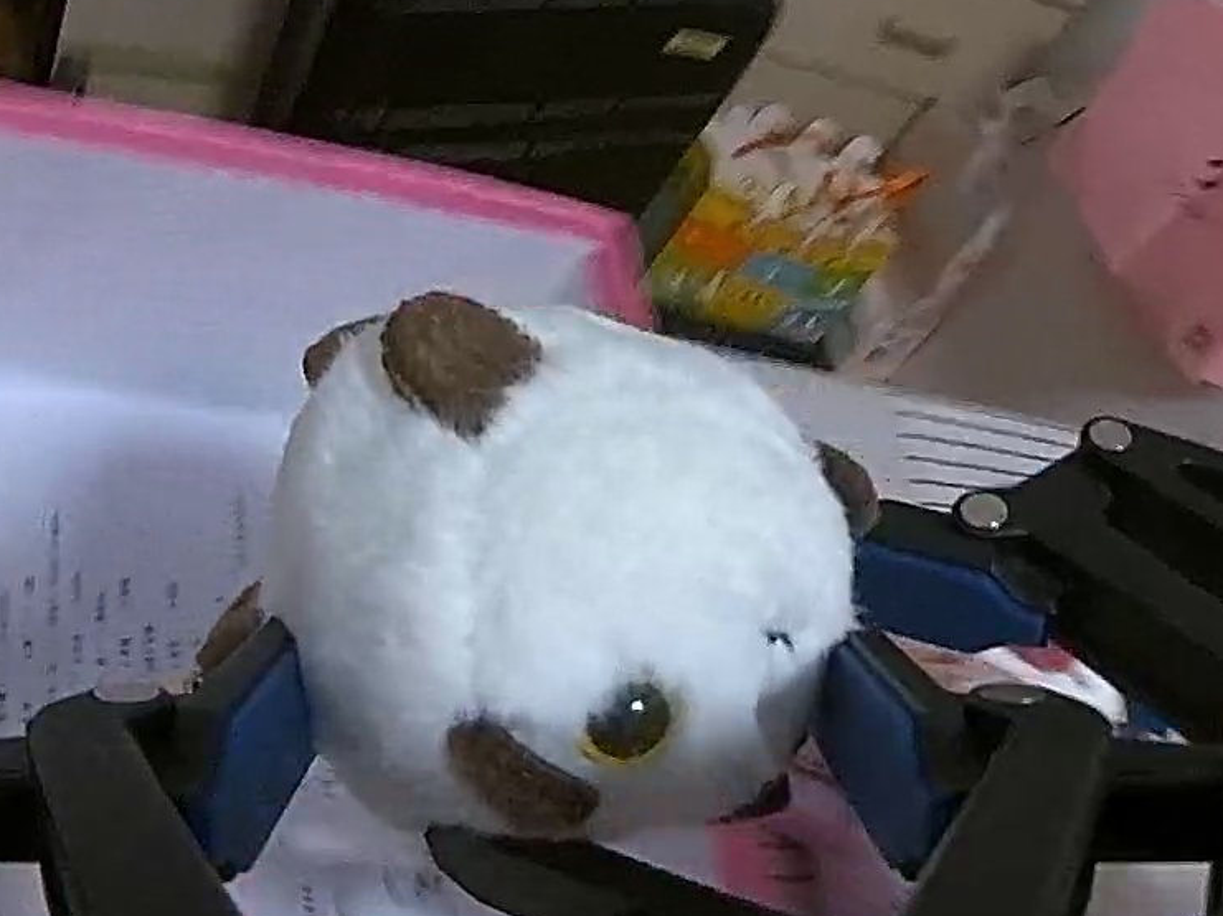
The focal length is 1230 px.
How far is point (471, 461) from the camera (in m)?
0.119
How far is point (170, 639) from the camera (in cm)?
29.8
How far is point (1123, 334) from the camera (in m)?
1.115
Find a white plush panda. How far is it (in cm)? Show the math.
Position in the image: (560, 561)
Edges: (524, 834), (600, 318)
Span in the image = sqrt((600 - 524)^2 + (834 - 318)^2) = 522 px
Physical span ≈ 5.4 cm
Depth = focal length * physical span / span in the image = 1230 * 5.4 / 522 = 12.7 cm
